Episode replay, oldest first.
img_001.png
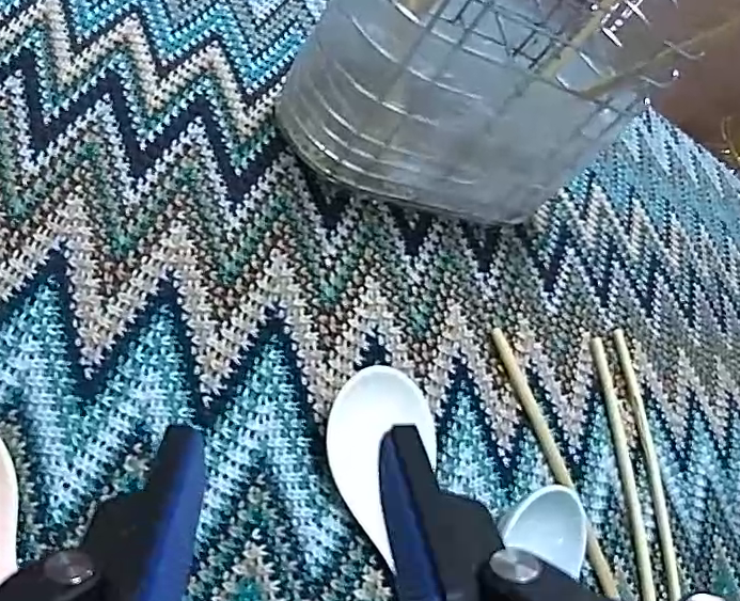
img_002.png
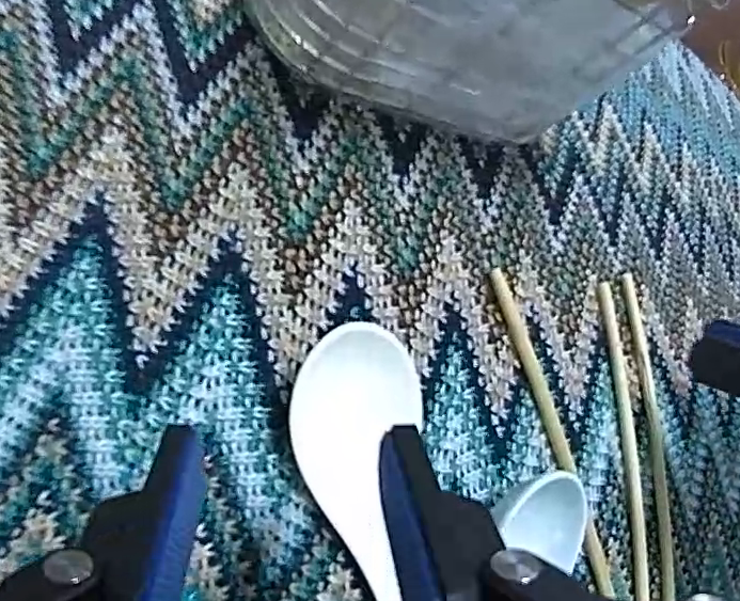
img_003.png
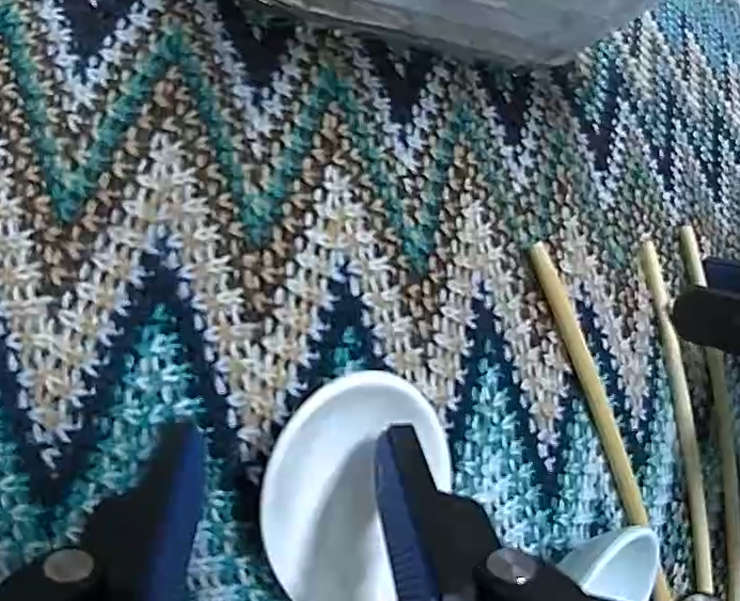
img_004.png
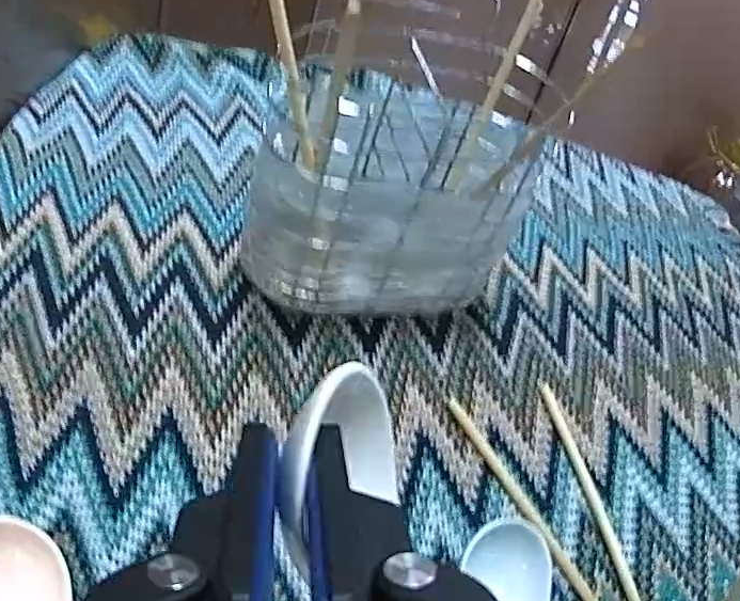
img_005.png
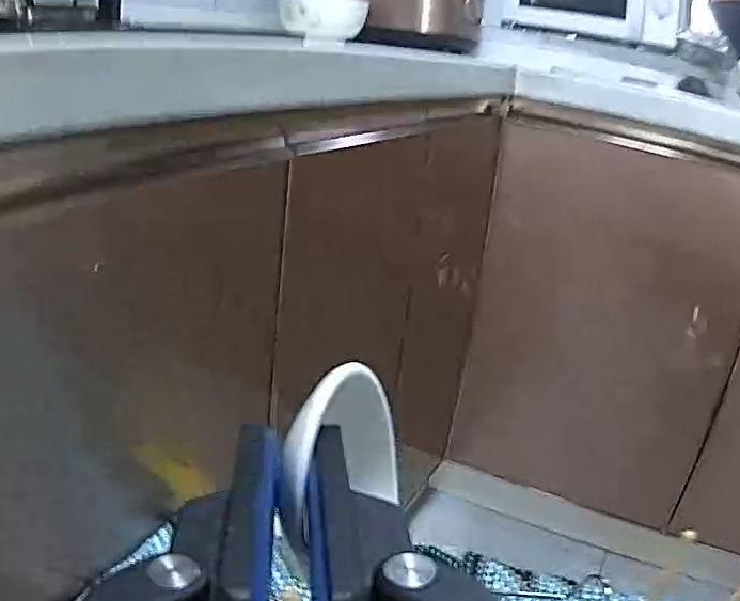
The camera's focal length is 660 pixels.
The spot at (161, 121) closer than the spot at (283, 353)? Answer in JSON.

{"answer": true}

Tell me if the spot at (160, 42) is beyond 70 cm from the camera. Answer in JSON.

{"answer": false}

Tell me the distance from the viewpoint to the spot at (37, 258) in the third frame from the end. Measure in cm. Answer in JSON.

{"answer_cm": 11.1}

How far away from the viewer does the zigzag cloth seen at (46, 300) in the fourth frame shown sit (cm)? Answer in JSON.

{"answer_cm": 30.4}

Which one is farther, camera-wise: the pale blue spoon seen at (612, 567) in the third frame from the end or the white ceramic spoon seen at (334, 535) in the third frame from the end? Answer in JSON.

{"answer": "pale blue spoon"}

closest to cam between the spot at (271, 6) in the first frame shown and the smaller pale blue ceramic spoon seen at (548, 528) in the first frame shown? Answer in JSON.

{"answer": "smaller pale blue ceramic spoon seen at (548, 528) in the first frame shown"}

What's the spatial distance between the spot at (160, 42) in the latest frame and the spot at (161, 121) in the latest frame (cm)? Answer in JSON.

{"answer_cm": 4.4}

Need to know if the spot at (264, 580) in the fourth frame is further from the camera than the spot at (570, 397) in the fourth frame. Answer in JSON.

{"answer": false}

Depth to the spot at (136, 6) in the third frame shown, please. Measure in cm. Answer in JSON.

{"answer_cm": 13.3}

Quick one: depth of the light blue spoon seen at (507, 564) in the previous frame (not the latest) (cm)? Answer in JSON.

{"answer_cm": 26.3}

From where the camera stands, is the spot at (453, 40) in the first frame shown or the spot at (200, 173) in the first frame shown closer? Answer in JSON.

{"answer": "spot at (453, 40) in the first frame shown"}

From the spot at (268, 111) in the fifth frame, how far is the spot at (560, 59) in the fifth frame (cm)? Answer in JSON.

{"answer_cm": 118.3}

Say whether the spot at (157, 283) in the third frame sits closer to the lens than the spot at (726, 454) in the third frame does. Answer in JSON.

{"answer": true}

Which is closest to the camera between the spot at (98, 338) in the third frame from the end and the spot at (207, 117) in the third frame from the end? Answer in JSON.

{"answer": "spot at (98, 338) in the third frame from the end"}

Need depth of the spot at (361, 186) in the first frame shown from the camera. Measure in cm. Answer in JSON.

{"answer_cm": 27.8}

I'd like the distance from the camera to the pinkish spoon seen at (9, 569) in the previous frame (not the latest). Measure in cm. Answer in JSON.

{"answer_cm": 20.2}

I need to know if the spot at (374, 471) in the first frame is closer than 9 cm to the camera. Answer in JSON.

{"answer": false}

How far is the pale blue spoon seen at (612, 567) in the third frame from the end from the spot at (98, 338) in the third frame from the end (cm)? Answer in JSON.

{"answer_cm": 12.4}

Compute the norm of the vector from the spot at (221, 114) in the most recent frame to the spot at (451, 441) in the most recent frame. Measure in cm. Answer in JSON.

{"answer_cm": 93.0}

